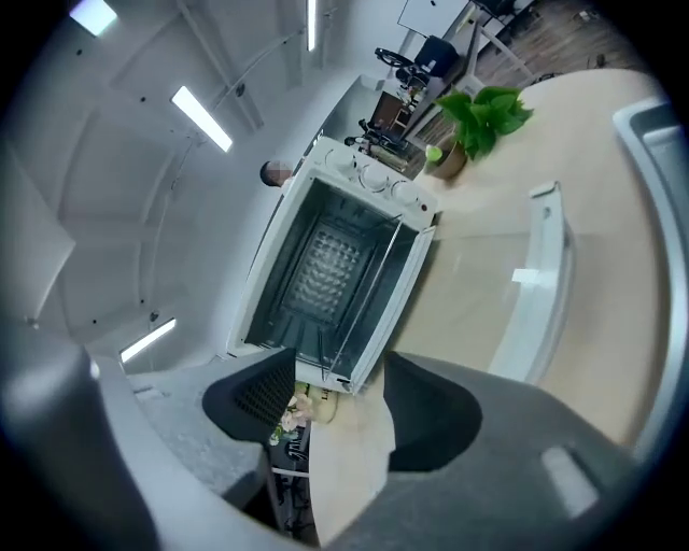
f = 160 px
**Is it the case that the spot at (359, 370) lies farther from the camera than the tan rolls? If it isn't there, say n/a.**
n/a

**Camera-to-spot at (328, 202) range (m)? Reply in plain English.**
Seen from the camera, the spot at (328, 202) lies at a depth of 0.33 meters.

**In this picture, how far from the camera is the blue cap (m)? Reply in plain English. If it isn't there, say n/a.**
n/a

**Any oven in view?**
Yes

